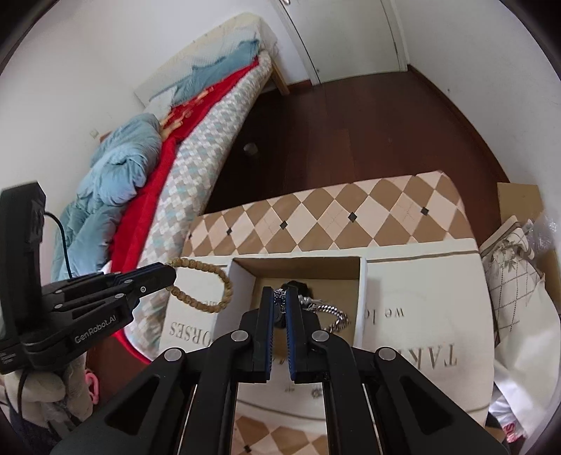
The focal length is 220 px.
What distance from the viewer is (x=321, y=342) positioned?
7.2 cm

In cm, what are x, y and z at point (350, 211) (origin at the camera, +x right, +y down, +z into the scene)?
(11.5, -4.2, 33.6)

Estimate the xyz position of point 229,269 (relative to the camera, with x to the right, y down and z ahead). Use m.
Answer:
(-0.068, 0.043, 0.291)

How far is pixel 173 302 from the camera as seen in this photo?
0.406 m

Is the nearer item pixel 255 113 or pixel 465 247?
pixel 465 247

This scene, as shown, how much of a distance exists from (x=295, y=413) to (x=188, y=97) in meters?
1.957

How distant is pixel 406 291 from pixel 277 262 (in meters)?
0.176

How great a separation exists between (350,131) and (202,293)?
1161 mm

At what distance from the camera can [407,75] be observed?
3.960 ft

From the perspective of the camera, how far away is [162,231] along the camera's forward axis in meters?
0.532

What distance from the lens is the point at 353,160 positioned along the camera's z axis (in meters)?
0.985

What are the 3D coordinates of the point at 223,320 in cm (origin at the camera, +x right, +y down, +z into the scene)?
(-7.4, 11.1, 27.0)

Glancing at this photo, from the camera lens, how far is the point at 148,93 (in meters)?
1.639

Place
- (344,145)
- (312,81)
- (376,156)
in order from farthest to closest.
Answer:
(312,81) → (344,145) → (376,156)

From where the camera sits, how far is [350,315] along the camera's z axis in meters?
0.260

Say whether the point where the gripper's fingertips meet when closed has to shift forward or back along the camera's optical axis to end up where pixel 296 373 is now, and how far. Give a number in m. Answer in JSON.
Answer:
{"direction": "back", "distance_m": 0.066}

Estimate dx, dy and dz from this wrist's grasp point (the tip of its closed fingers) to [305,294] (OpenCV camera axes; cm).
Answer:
(3.5, 4.0, 15.7)

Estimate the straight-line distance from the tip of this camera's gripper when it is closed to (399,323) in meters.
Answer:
0.194

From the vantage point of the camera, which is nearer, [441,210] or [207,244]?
[441,210]

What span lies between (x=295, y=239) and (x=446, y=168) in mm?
906

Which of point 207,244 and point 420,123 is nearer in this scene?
point 207,244

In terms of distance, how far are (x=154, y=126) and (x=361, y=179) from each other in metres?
1.185

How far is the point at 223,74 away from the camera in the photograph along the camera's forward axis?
3.992 feet

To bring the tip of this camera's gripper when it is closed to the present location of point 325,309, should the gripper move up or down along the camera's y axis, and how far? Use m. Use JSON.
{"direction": "down", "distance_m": 0.059}

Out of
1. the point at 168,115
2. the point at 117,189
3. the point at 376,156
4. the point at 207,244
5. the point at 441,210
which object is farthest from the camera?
the point at 168,115

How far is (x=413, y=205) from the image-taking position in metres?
0.292

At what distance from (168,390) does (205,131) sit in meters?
0.882
